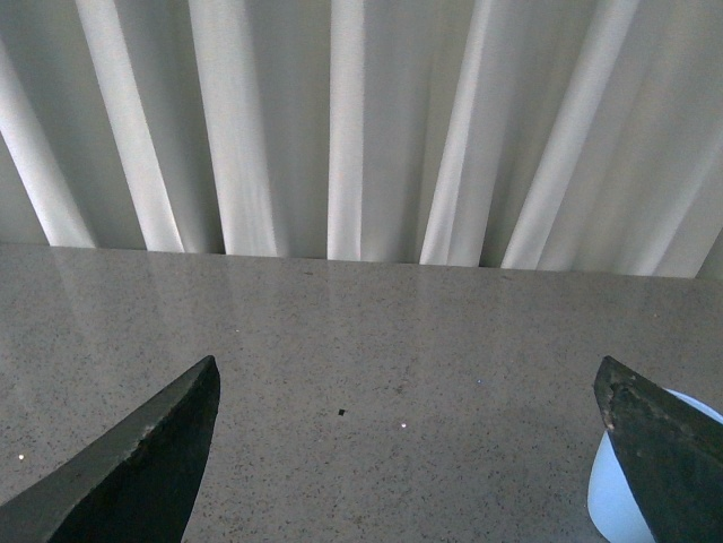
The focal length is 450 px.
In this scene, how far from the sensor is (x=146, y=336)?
1.636 feet

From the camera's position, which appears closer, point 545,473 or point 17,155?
point 545,473

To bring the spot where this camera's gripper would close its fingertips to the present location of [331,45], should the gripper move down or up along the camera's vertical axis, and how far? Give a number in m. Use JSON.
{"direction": "up", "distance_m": 0.273}

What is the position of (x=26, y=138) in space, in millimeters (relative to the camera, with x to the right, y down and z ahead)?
(-425, -178, 567)

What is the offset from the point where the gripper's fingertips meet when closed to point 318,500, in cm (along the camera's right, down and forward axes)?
(-4.2, 14.9, 24.3)

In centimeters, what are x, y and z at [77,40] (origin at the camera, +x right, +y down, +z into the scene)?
(-33.2, -27.9, 52.2)

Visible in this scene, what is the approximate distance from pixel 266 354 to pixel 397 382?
14.2 centimetres

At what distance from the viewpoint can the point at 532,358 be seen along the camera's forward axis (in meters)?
0.489

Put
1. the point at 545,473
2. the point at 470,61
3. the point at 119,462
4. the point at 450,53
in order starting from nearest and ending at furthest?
the point at 119,462 < the point at 545,473 < the point at 470,61 < the point at 450,53

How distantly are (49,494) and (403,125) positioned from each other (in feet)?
1.827

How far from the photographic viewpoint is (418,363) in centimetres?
47.5

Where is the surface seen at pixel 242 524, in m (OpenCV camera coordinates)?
(-0.087, 0.180, 0.328)

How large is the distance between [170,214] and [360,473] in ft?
1.438

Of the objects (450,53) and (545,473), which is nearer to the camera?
(545,473)

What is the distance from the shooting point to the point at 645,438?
0.083m

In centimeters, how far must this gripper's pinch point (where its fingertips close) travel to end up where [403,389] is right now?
35.4

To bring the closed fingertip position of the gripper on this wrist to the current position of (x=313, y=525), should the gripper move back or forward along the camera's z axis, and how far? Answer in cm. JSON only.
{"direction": "forward", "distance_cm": 22.7}

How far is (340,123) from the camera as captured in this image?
528 millimetres

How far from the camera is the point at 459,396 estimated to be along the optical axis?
43.9cm

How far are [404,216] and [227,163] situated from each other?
24.8 centimetres

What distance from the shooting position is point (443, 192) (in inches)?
22.78

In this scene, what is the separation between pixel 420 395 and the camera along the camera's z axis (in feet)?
1.438

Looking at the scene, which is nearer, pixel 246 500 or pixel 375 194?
pixel 246 500

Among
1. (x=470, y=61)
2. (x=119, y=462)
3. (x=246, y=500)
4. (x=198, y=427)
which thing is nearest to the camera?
(x=119, y=462)

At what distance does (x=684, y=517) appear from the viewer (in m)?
0.076

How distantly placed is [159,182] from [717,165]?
0.696 metres

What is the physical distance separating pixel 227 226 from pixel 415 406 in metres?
0.370
